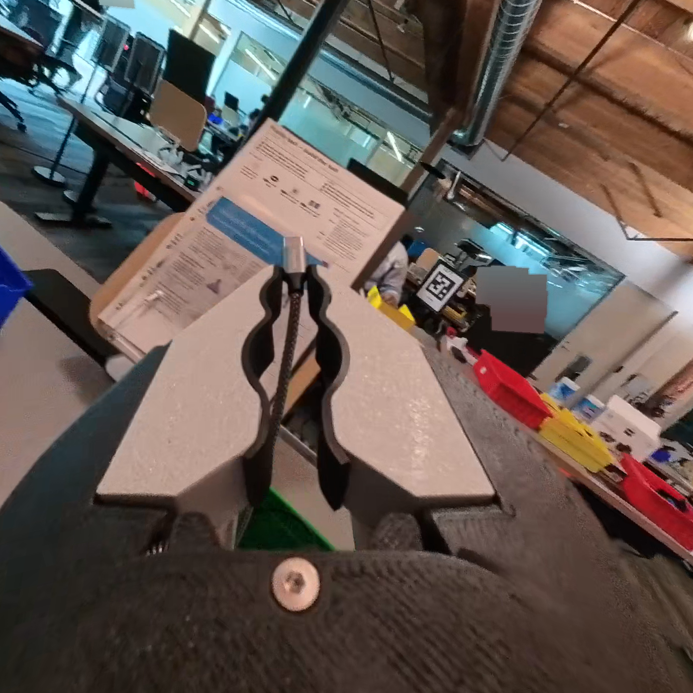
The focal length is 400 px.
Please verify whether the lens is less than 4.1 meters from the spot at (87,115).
yes
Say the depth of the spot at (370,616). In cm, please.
approx. 5.1 centimeters
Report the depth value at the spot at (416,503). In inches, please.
approx. 2.7 inches
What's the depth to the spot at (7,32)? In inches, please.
approx. 88.6 inches
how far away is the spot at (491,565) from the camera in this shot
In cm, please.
approx. 6.2 centimeters
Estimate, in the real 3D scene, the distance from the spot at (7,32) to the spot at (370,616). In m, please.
approx. 3.897 meters
